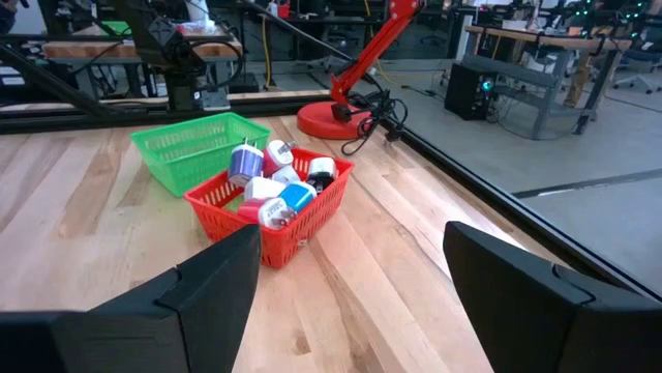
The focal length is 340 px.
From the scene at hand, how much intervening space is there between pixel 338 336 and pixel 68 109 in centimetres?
65.6

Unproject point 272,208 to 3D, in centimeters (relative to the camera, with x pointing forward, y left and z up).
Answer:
(28.5, 4.9, -1.9)

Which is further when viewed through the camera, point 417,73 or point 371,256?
point 417,73

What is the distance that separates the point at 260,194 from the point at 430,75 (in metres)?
5.065

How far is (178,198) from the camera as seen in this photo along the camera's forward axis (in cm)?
41.1

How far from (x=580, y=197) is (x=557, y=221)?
41.2 cm

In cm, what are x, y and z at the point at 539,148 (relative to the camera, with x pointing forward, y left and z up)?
(275.5, -171.7, 30.6)

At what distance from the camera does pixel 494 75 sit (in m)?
3.092

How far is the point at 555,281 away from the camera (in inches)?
2.61

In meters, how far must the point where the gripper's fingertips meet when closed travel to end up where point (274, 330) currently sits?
0.185

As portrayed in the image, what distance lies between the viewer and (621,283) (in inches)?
11.86

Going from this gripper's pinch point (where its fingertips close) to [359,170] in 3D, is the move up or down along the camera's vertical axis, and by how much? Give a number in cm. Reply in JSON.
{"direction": "up", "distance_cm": 4.1}

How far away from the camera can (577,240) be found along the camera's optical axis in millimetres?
344

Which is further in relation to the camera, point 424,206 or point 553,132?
point 553,132

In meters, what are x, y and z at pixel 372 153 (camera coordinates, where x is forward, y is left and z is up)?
(0.551, -0.069, 0.052)

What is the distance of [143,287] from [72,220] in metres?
0.386

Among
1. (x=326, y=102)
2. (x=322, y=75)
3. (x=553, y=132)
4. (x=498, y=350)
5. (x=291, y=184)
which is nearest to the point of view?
(x=498, y=350)

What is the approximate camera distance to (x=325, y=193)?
0.331 m

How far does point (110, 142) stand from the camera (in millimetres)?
545

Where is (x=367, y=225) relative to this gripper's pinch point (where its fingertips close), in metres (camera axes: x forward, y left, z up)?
(0.273, -0.031, -0.026)

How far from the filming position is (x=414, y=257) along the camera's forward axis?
1.111 ft

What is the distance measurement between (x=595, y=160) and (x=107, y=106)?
315.6cm

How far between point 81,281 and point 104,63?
59.98 inches

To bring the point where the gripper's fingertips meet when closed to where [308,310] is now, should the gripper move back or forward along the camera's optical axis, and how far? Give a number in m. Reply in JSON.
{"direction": "forward", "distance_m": 0.168}

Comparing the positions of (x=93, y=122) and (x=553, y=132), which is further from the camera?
(x=553, y=132)

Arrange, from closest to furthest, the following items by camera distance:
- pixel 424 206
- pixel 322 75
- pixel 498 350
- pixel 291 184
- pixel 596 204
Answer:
1. pixel 498 350
2. pixel 291 184
3. pixel 424 206
4. pixel 596 204
5. pixel 322 75

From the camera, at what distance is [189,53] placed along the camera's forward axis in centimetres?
58.4
